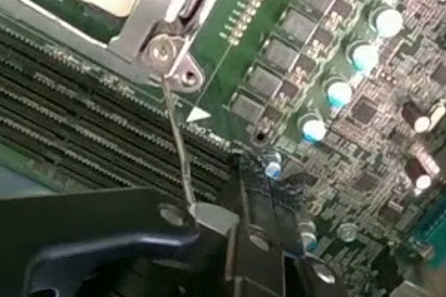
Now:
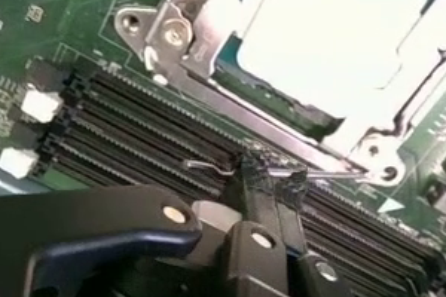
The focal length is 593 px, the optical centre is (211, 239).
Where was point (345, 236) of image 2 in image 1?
[160, 148]
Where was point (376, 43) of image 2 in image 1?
out of view
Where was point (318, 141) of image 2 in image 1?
[107, 43]
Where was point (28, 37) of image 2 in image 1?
out of view
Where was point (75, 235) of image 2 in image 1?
on the gripper
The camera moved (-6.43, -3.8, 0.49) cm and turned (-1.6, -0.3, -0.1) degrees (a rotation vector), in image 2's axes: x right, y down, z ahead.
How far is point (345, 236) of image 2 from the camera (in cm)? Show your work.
Same point in image 1: (160, 148)
Lens distortion: small
With the camera's turn undone = (160, 148) rotated by (1.6, 0.3, 0.1) degrees = (163, 131)
Shift in x = 163 - 345 = -182 px
Pixels from centre = 163 - 211 = -48 px
Depth = (focal length · move right - pixels from centre · move ahead) / shift = (593 · (-6.43) - (-48) · 0.49) / (-182) = (-3812.99 - (-23.52)) / (-182) = -3789.47 / (-182) = 20.8 cm
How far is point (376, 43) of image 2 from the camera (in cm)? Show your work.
Same point in image 1: out of view, so can't triangulate
Depth ≈ 16.3 cm
